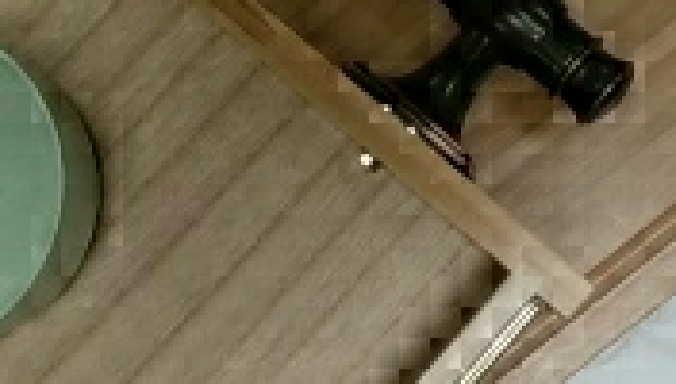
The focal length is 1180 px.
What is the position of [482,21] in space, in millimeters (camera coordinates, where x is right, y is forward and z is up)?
(44, 360, 52)

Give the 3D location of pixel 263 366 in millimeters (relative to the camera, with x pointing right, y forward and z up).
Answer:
(-26, 422, -62)

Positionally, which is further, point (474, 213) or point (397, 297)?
point (397, 297)

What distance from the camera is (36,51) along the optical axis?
435 millimetres

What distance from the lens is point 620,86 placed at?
356 mm

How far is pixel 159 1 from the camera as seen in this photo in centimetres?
43.0

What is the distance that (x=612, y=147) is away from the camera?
1.399 feet

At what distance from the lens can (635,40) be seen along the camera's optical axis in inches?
16.84

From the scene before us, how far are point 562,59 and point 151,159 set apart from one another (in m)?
0.155

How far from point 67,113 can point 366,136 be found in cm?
12.0

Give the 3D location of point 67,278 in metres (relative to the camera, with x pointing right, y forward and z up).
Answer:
(-0.093, 0.411, -0.029)

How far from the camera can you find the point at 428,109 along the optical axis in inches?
13.59

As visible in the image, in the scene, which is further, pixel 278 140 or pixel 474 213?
pixel 278 140

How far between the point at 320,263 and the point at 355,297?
0.017 metres

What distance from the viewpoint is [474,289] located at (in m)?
0.415

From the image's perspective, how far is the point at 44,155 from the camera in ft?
1.403

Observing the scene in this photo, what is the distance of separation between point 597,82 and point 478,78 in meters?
0.036

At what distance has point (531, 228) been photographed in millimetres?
427

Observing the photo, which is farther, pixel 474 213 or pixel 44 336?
pixel 44 336

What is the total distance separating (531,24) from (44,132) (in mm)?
181

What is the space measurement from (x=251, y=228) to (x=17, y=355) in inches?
3.77
